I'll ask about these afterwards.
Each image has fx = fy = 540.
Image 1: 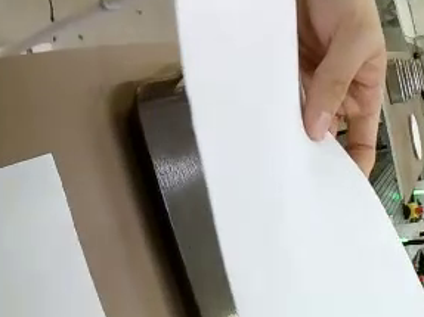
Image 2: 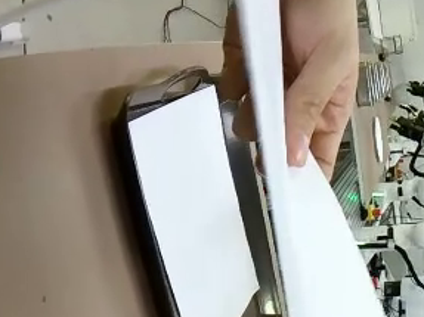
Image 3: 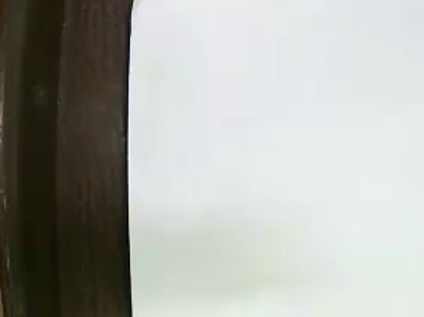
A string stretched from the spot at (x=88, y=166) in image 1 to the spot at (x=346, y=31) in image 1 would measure 26.9 centimetres.
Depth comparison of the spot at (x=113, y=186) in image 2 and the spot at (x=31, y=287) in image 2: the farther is the spot at (x=113, y=186) in image 2.
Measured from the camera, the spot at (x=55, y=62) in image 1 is 45.1 centimetres away.
